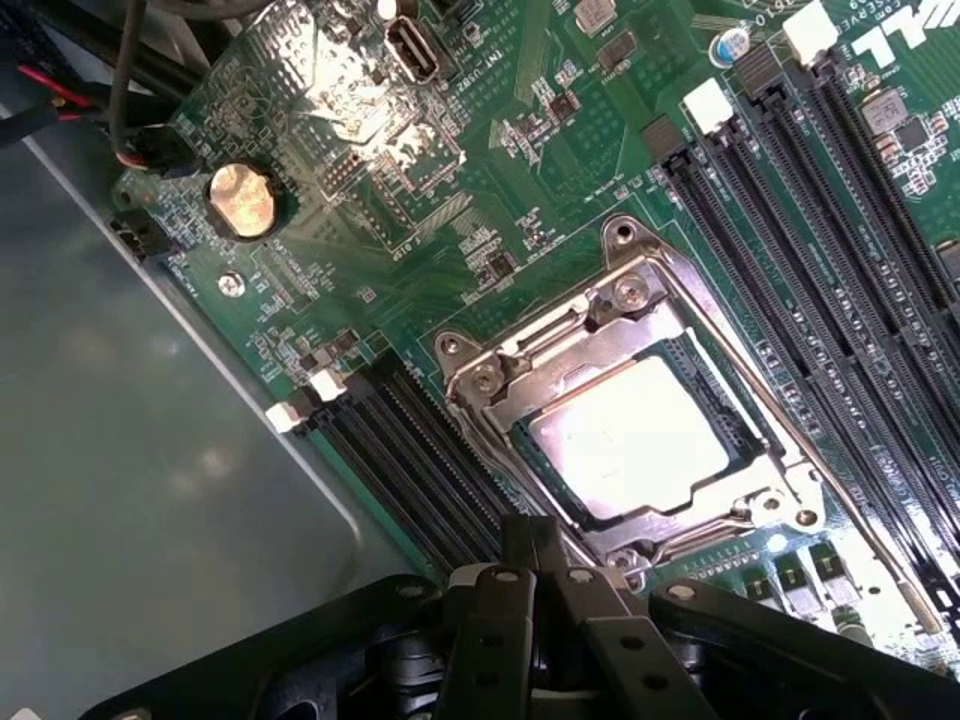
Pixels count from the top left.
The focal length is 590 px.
(1) How wide must the gripper open to fit around the coin battery? Write numbers in words.
Solution: two centimetres
(2) What's the distance to the silvery cpu cover from the camera position? Write numbers in words.
Solution: fifteen centimetres
(3) What's the range from the camera to the coin battery? Write numbers in words.
Solution: sixteen centimetres
